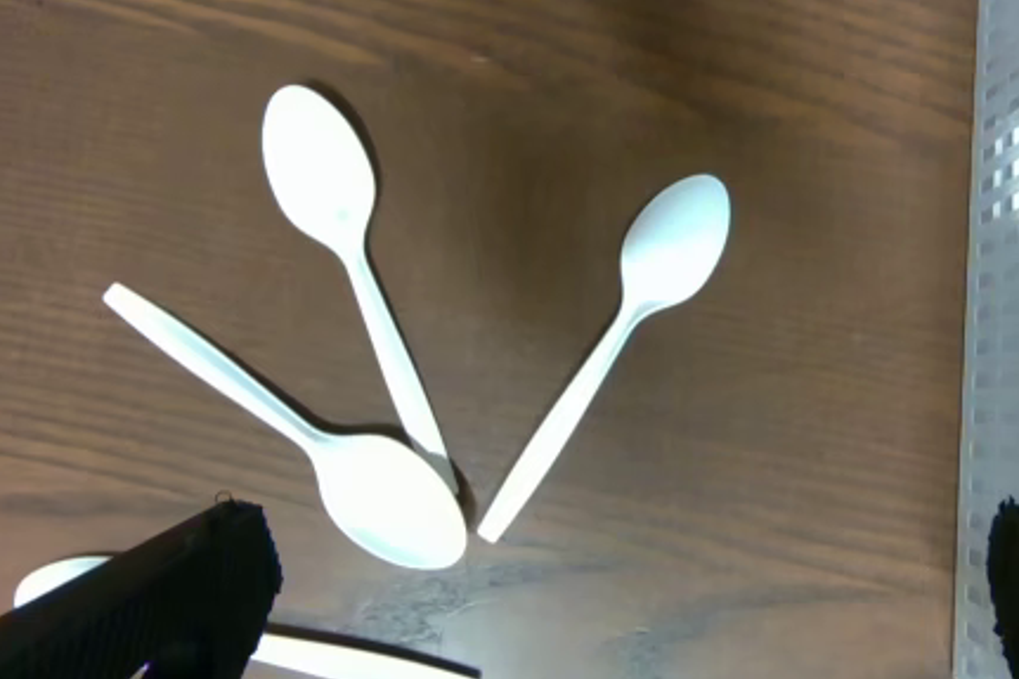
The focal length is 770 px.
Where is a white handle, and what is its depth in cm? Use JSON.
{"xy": [556, 427], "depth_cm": 30.0}
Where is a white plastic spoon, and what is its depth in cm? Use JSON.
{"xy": [677, 235], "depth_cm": 31.3}
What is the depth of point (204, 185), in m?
0.302
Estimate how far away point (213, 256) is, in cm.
29.8
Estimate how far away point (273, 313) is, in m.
0.297
